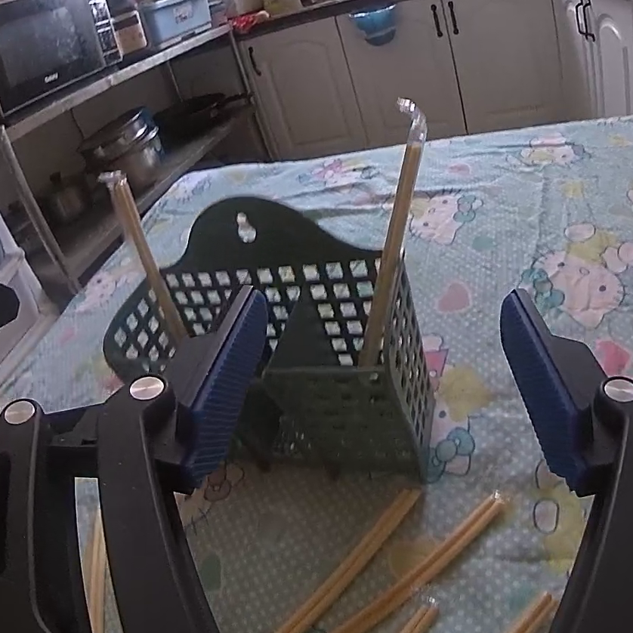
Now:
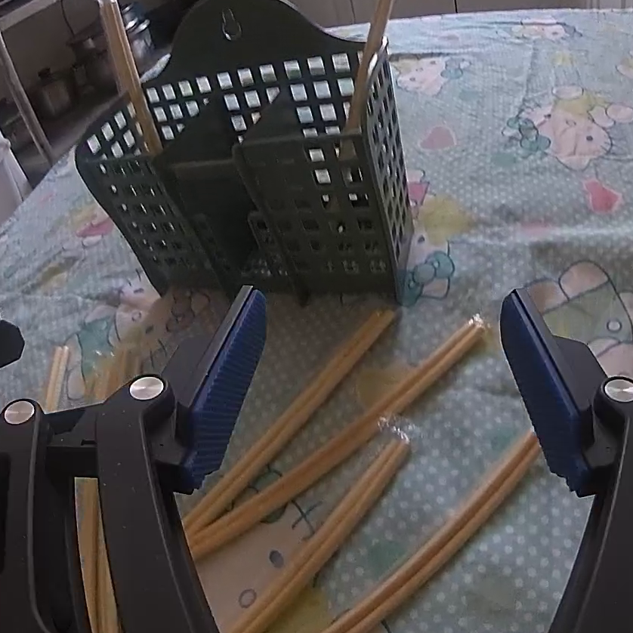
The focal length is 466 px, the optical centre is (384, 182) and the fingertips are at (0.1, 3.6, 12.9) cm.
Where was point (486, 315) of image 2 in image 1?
[505, 490]
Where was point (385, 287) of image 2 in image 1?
[410, 470]
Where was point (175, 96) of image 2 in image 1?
[195, 284]
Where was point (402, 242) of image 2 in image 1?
[423, 421]
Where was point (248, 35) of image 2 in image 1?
[264, 239]
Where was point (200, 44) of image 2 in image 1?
[217, 242]
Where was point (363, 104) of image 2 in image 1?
[382, 321]
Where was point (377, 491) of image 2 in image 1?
out of view
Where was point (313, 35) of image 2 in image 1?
[329, 243]
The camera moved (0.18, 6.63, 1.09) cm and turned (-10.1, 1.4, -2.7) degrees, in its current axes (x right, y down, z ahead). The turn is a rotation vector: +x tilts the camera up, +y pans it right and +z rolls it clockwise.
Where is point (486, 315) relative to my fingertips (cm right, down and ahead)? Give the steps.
Match in image 1: (505, 490)
Lens distortion: too large to triangulate
Estimated depth: about 22.9 cm
Right of the camera: about 5.3 cm
Down from the camera: about 6.8 cm
Offset = (right, down, depth) - fingertips = (5.3, 6.8, 22.9) - (0.1, 3.6, 12.9) = (5.2, 3.2, 10.0) cm
Between the fingers? no
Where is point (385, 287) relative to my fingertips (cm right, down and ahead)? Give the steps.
Match in image 1: (410, 470)
Lens distortion: too large to triangulate
Estimated depth: about 24.6 cm
Right of the camera = (x - centre x) * depth / focal length = (385 - 384) * 24.6 / 466 = 0.1 cm
Down from the camera = (y - centre y) * depth / focal length = (287 - 182) * 24.6 / 466 = 5.5 cm
Offset = (right, down, depth) - fingertips = (0.1, 5.5, 24.6) - (0.1, 3.6, 12.9) = (0.0, 1.9, 11.7) cm
Between the fingers? no
